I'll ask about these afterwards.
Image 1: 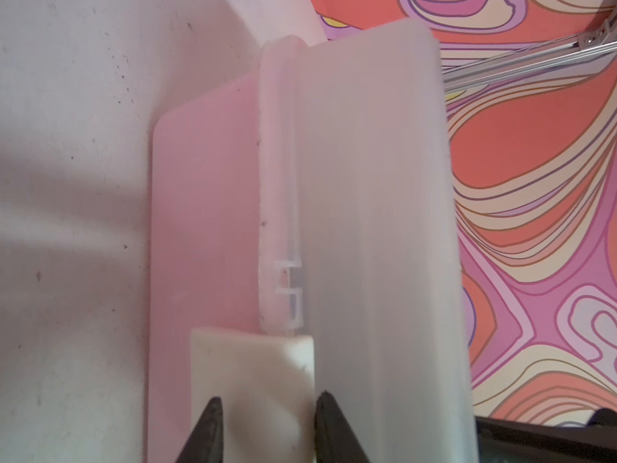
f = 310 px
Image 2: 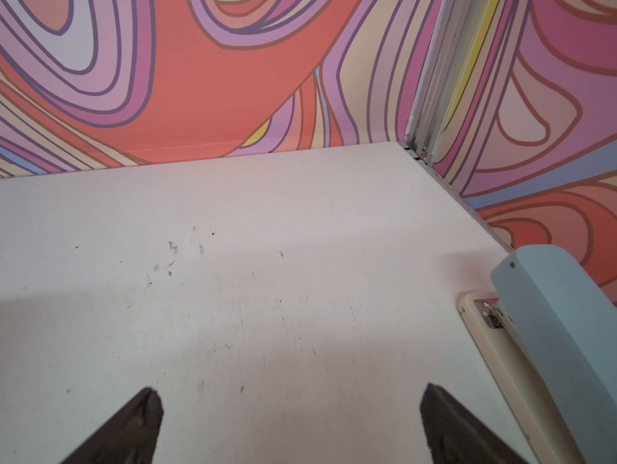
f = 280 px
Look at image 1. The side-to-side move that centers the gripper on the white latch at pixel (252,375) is 3 mm to the left.
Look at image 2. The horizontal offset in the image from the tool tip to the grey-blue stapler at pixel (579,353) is 138 mm to the right.
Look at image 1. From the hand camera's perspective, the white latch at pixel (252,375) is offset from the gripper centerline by 14 mm up.
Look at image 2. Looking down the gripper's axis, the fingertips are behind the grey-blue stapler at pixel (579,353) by 32 mm.
